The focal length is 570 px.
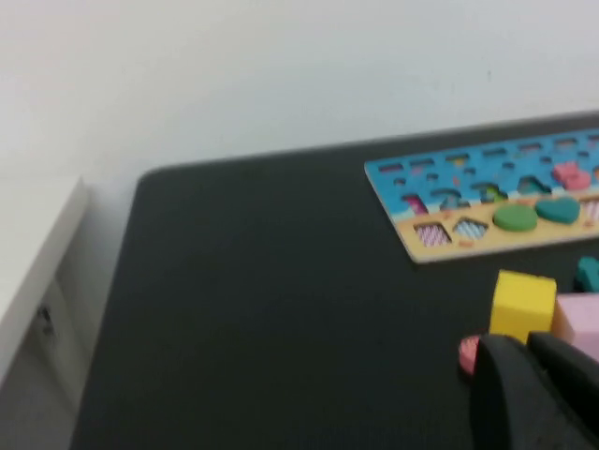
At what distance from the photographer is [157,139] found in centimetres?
67.1

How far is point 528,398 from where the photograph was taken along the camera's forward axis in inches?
3.38

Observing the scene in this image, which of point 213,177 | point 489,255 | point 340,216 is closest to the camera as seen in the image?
point 489,255

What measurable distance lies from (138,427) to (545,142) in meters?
0.524

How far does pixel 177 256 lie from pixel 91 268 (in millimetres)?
284

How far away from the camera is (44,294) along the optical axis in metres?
0.509

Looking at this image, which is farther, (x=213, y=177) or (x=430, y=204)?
(x=213, y=177)

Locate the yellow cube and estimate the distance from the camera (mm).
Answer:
(523, 302), 375 mm

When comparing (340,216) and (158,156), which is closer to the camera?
(340,216)

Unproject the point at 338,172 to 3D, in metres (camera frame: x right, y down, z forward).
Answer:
(0.041, -0.064, 0.638)

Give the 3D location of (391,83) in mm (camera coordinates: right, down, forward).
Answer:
(105, -170, 666)

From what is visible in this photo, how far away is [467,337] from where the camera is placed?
1.320ft

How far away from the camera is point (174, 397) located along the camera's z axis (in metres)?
0.376

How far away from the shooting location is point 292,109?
670mm

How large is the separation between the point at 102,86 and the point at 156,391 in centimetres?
38.3

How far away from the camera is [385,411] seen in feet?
1.162

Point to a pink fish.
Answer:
[468, 352]

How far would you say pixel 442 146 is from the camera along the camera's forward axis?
2.188 feet

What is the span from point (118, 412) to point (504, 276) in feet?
0.900
